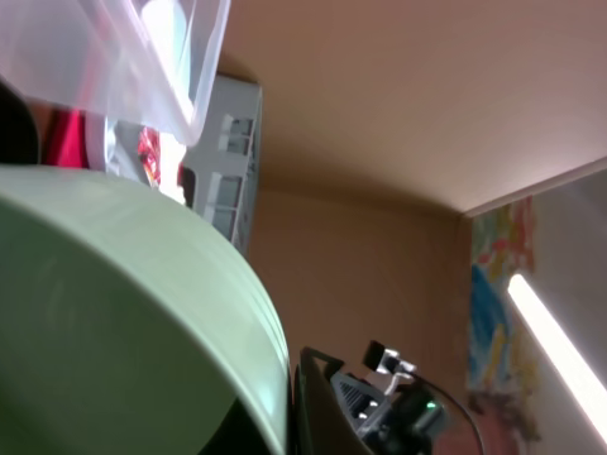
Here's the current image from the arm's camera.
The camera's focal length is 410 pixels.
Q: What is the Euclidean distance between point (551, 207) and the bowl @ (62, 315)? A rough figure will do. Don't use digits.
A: Three hundred six centimetres
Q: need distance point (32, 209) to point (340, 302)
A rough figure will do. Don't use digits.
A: One hundred eight centimetres
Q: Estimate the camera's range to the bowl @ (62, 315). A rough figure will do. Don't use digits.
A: Eleven centimetres
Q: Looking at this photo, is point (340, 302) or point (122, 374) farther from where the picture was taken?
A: Point (340, 302)
